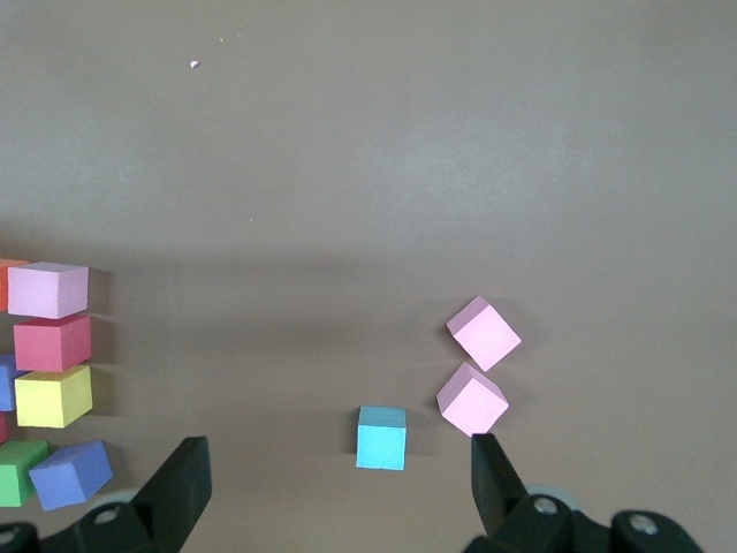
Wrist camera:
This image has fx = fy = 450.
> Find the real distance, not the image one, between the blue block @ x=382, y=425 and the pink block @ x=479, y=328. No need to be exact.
approx. 0.17 m
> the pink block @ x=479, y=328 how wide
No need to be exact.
approx. 0.08 m
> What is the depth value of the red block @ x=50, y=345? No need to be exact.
approx. 0.55 m
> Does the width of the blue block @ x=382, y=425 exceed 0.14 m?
no
